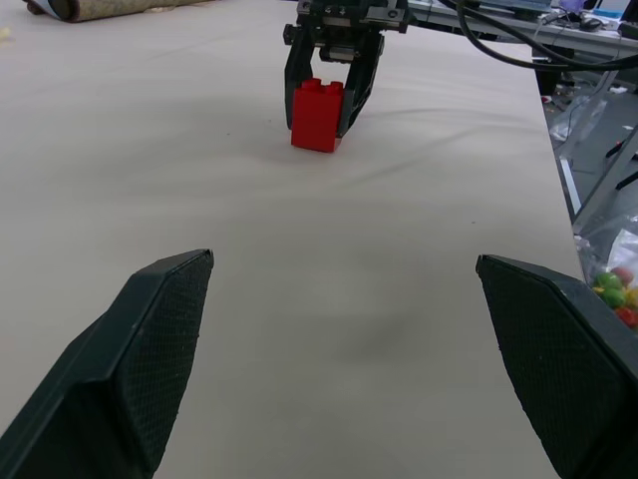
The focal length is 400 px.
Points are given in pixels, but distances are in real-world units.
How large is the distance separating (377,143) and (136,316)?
0.743 feet

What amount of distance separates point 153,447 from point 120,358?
19 millimetres

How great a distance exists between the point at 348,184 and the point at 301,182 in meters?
0.03

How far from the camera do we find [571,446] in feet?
0.21

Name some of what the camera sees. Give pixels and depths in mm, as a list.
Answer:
- red cube [319, 115]: 245 mm

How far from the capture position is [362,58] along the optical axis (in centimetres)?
25.3

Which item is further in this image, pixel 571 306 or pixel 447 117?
pixel 447 117

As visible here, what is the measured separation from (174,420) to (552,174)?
286 millimetres

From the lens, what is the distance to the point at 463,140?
0.961 feet

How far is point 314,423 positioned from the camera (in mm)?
97

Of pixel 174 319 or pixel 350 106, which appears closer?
pixel 174 319

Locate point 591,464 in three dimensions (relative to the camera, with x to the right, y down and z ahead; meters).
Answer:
(0.044, 0.036, 0.062)

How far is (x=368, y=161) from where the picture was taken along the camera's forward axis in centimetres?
24.6

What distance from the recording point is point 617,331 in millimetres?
63

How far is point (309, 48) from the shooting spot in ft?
0.84

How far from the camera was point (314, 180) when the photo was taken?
222 mm

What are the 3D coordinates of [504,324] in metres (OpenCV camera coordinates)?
(0.042, 0.019, 0.088)
